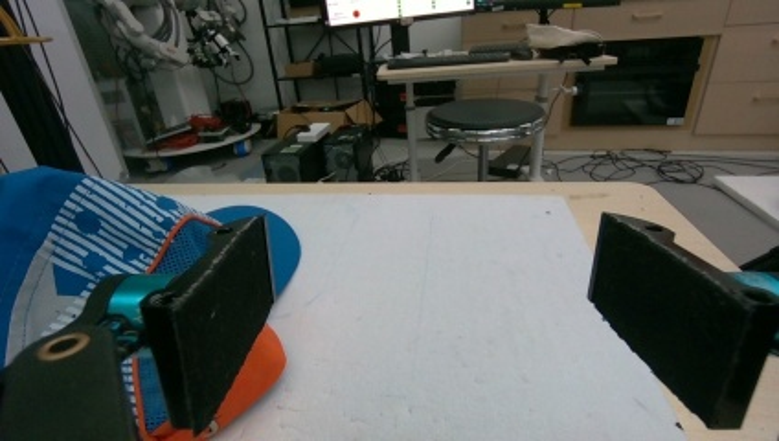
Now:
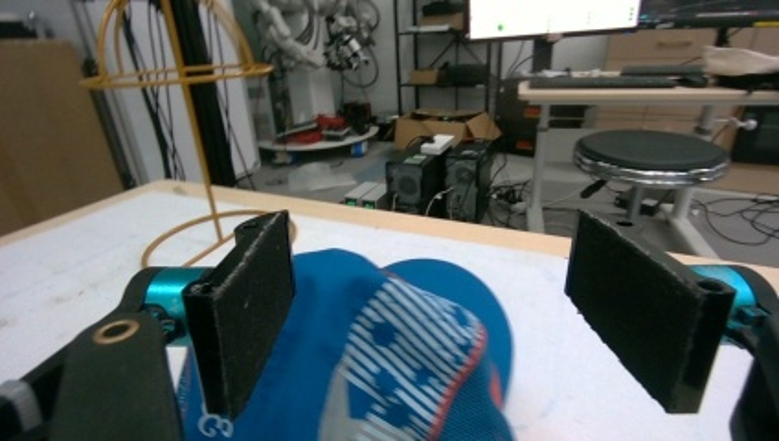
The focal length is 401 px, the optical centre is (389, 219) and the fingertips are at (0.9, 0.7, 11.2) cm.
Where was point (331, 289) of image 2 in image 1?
[20, 185]
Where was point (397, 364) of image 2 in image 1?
[104, 245]
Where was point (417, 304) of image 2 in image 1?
[117, 193]
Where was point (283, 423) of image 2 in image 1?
out of view
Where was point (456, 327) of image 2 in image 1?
[156, 209]
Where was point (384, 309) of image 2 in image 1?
[83, 200]
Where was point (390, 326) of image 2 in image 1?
[90, 213]
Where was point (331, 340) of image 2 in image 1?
[17, 225]
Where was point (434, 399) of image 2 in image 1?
[139, 268]
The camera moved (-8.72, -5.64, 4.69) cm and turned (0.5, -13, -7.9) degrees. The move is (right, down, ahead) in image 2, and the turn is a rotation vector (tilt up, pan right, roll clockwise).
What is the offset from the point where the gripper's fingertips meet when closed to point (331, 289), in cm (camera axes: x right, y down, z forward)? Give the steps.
Same point in image 1: (20, 185)
Lens distortion: small
Corrected for the turn = (20, 185) rotated by (-0.5, 13, 7.9) degrees = (167, 156)
Parallax in x = 167 - 331 = -164 px
Pixels from centre = 167 - 389 = -222 px
Depth = (focal length · move right - pixels from centre · move ahead) / parallax = (401 · (-8.72) - (-222) · 4.69) / (-164) = (-3496.72 - (-1041.18)) / (-164) = -2455.54 / (-164) = 15.0 cm
Right of the camera = (x - centre x) · depth / focal length = (331 - 389) · 15.0 / 401 = -2.2 cm
Down from the camera = (y - centre y) · depth / focal length = (289 - 219) · 15.0 / 401 = 2.6 cm
Offset = (right, down, depth) - fingertips = (-2.2, 2.6, 15.0) - (0.9, 0.7, 11.2) = (-3.1, 1.9, 3.8) cm
Would the fingertips close on that exact spot? no
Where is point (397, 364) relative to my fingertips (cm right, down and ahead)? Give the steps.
Same point in image 1: (104, 245)
Lens distortion: small
Corrected for the turn = (104, 245) rotated by (-0.5, 13, 7.9) degrees = (223, 216)
Parallax in x = 223 - 397 = -174 px
Pixels from centre = 223 - 389 = -166 px
Depth = (focal length · move right - pixels from centre · move ahead) / parallax = (401 · (-8.72) - (-166) · 4.69) / (-174) = (-3496.72 - (-778.54)) / (-174) = -2718.18 / (-174) = 15.6 cm
Right of the camera = (x - centre x) · depth / focal length = (397 - 389) · 15.6 / 401 = 0.3 cm
Down from the camera = (y - centre y) · depth / focal length = (364 - 219) · 15.6 / 401 = 5.6 cm
Offset = (right, down, depth) - fingertips = (0.3, 5.6, 15.6) - (0.9, 0.7, 11.2) = (-0.6, 4.9, 4.4) cm
Would the fingertips close on that exact spot? no
